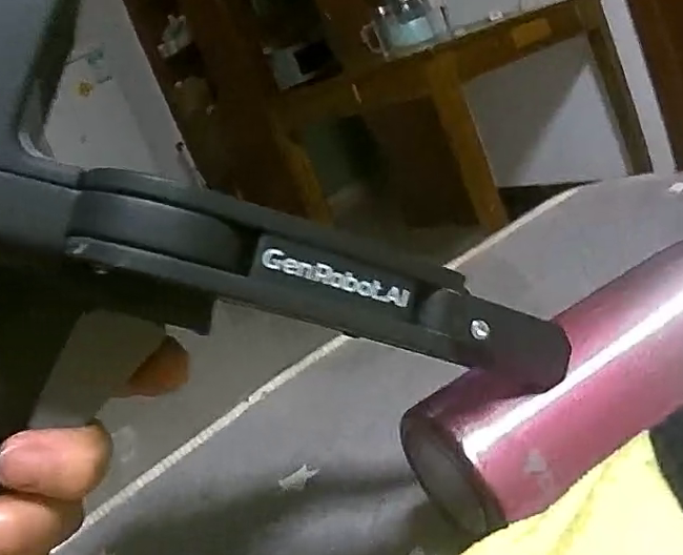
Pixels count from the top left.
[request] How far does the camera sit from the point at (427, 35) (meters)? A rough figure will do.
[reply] 2.51 meters
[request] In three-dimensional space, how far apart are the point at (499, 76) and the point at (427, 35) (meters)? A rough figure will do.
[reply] 0.33 meters
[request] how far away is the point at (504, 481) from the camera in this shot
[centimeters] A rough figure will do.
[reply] 23 centimeters
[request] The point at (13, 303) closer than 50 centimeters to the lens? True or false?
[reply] true
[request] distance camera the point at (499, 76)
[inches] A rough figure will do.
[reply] 105 inches
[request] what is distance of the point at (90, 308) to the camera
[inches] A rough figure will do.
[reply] 8 inches
